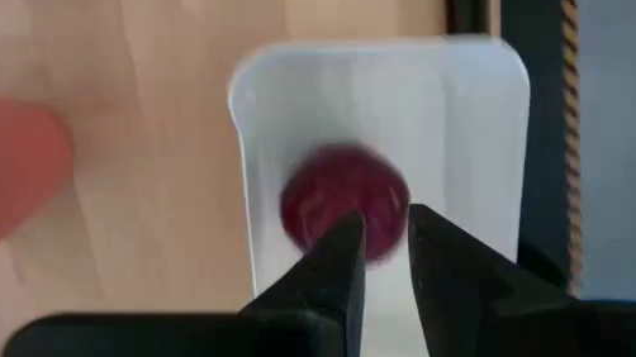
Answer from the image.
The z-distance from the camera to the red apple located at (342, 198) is 0.19 m.
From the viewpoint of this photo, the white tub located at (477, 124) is 0.23 m away.
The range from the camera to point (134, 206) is 0.26 m.
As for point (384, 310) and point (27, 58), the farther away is point (384, 310).
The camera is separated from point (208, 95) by 0.25 m.
